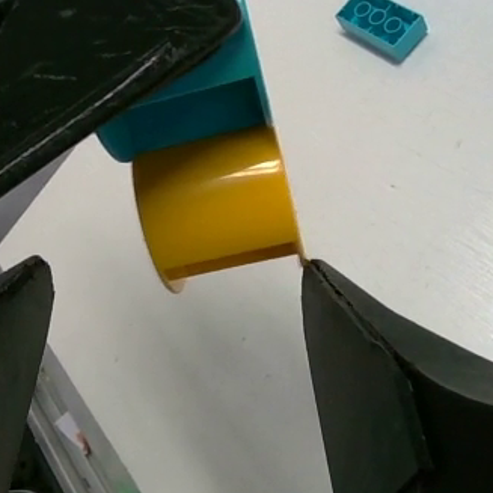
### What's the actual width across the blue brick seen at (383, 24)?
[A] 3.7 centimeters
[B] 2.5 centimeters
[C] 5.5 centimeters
[A]

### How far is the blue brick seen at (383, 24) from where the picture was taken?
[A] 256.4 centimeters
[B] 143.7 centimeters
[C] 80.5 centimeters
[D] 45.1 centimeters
[D]

